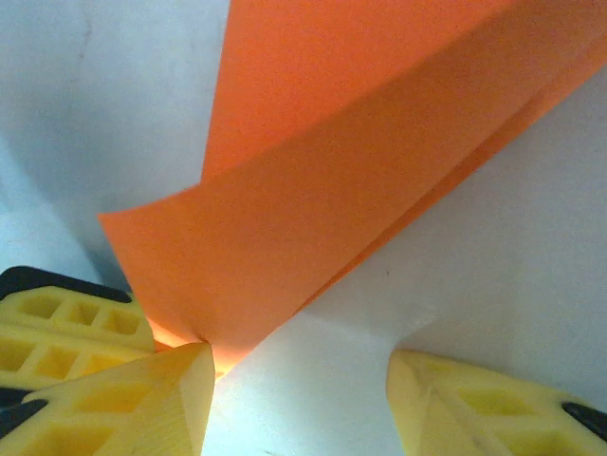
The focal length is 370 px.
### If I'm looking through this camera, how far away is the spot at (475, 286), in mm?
About 76 mm.

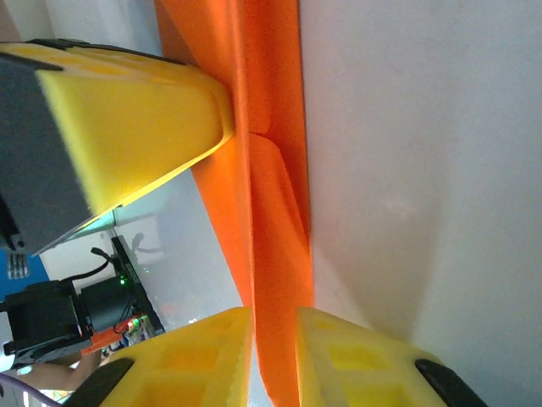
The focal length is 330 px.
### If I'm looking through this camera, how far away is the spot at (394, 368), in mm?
About 61 mm.

